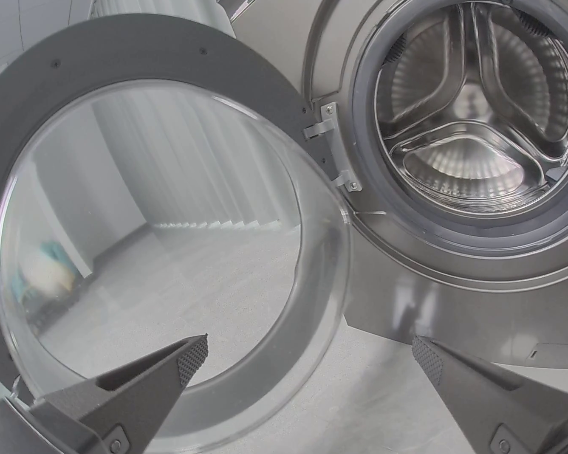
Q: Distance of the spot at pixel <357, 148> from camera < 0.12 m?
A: no
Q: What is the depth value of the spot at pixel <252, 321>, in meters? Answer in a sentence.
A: The camera sees the spot at pixel <252, 321> at a depth of 0.744 m.
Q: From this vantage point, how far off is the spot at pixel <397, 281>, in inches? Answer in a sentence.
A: The distance between the lens and the spot at pixel <397, 281> is 13.8 in.
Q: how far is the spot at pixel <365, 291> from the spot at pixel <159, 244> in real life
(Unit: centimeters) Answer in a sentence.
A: Measured in 3D, the distance from the spot at pixel <159, 244> to the spot at pixel <365, 291> is 225.2 cm.
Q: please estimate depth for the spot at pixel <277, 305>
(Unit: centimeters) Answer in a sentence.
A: In camera coordinates, the spot at pixel <277, 305> has a depth of 76.9 cm.
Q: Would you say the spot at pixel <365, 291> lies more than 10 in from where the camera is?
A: yes
